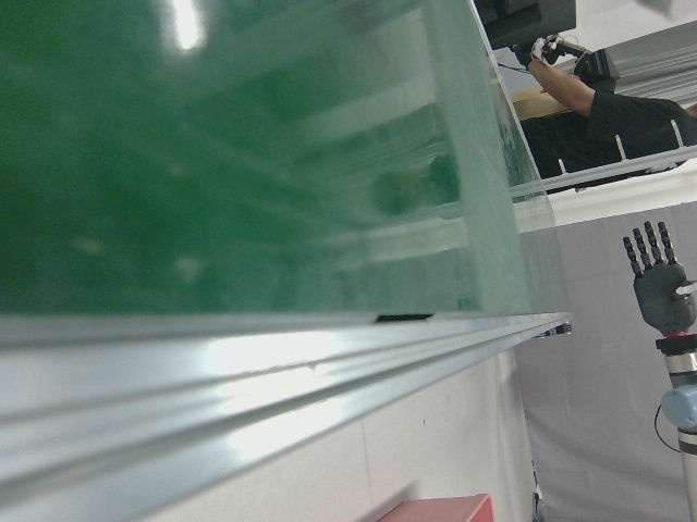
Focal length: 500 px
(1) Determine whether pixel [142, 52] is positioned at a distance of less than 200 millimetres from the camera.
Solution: Yep.
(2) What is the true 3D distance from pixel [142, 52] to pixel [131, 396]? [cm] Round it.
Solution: 5 centimetres.
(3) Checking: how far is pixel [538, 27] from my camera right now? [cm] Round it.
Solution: 111 centimetres.
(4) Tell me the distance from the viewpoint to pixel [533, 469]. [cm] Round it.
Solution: 151 centimetres.
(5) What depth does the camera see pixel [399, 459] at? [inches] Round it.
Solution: 25 inches.
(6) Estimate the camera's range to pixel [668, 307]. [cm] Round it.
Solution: 114 centimetres.
